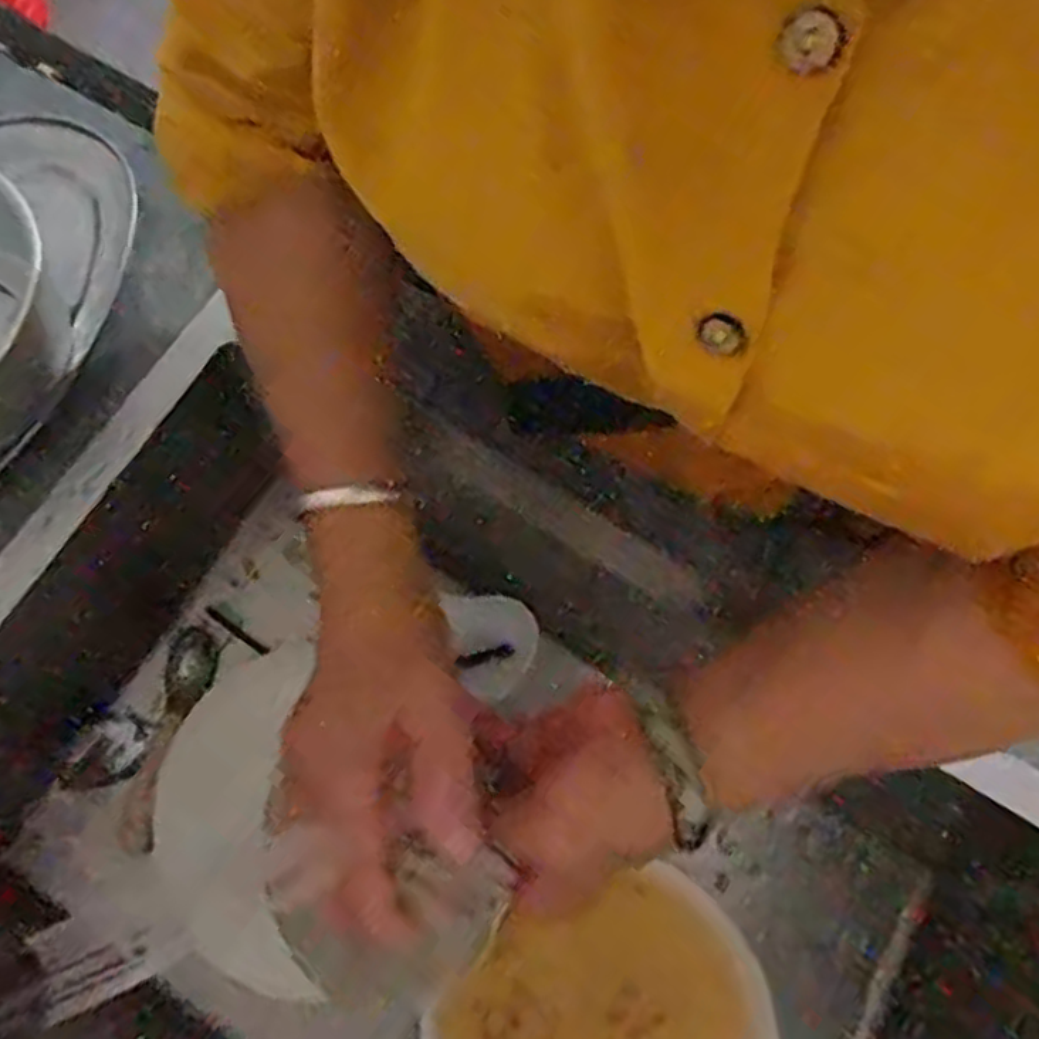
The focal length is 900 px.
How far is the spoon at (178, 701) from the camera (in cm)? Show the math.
Opposite edges: (202, 624), (134, 855)
Actual size across the line of sight ≈ 16.0 cm
Apparent size = √((202 − 134)² + (855 − 624)²) = 241 px
Depth = focal length × actual size ÷ apparent size = 900 × 16.0 ÷ 241 = 59.8 cm
